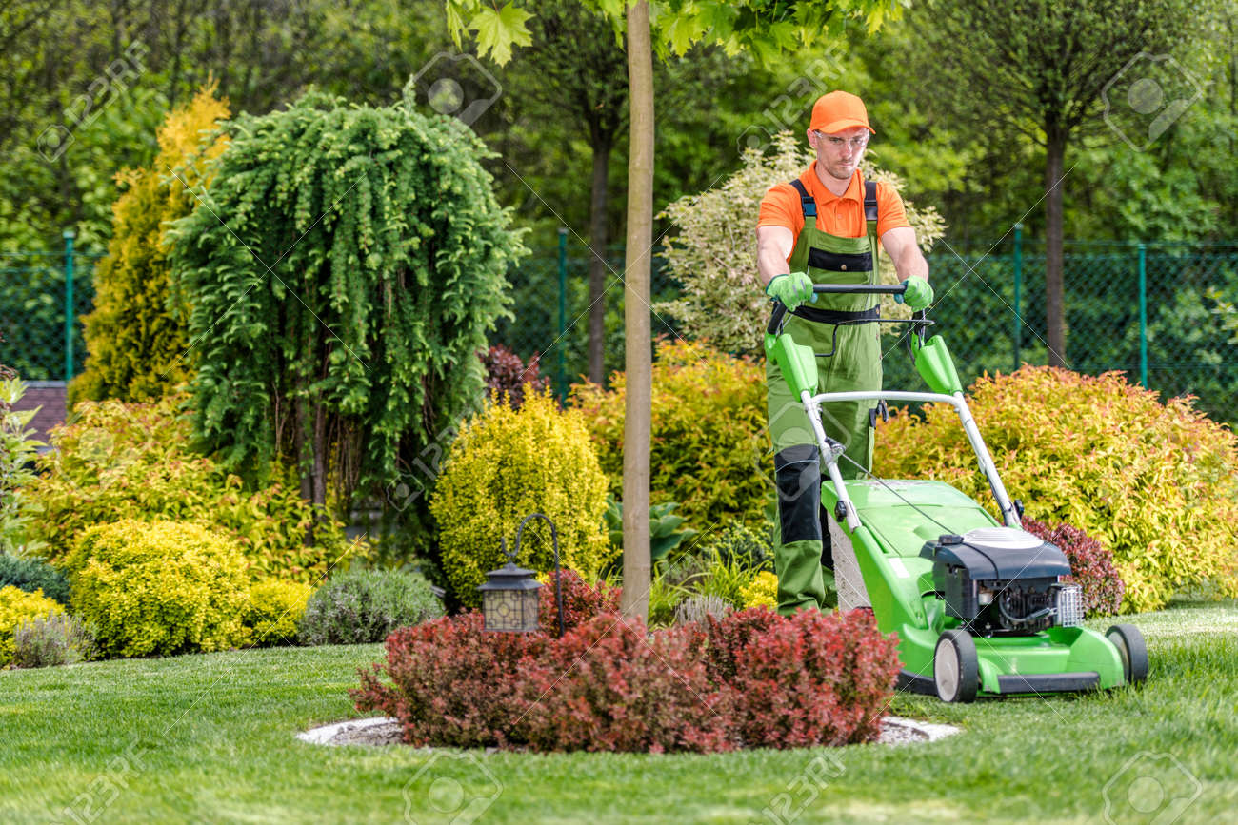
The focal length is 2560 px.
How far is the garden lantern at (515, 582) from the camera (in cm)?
807.8
